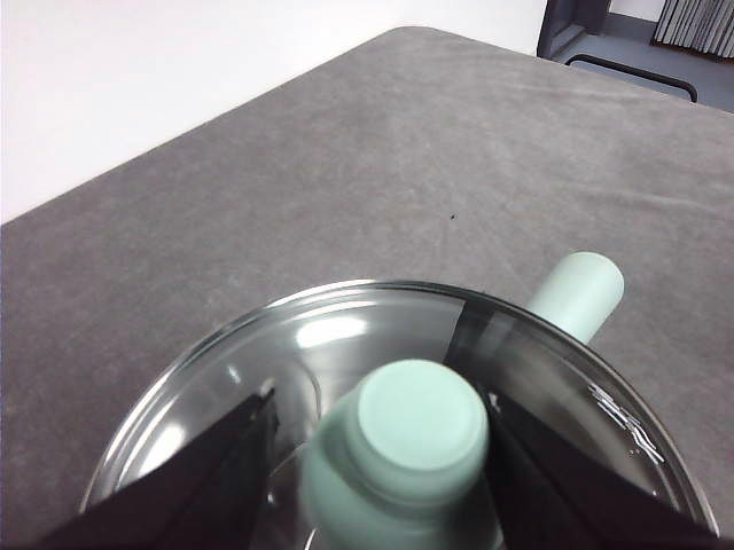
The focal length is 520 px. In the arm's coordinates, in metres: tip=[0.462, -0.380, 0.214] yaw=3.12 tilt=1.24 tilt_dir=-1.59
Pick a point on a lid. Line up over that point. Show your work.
Lid: at (310, 344)
Spot straight below the gripper: (379, 400)
Offset right in the image ~ -0.025 m
Offset up in the image ~ 0.049 m
Image right, in the arm's axes = (cos(yaw), sin(yaw)) = (cos(3.12), sin(3.12)) = (-1.000, 0.022)
Image up, in the arm's axes = (-sin(yaw), cos(yaw)) = (-0.022, -1.000)
Move = offset right * image right + offset up * image up = -0.025 * (-1.000, 0.022) + 0.049 * (-0.022, -1.000) = (0.024, -0.050) m
Goal = tip + move = (0.462, -0.380) + (0.024, -0.050) = (0.486, -0.430) m
Distance to move = sqrt(0.024**2 + (-0.050)**2) = 0.055 m
Lined up before moving (within 0.02 m)? 0.055 >= 0.02, so no
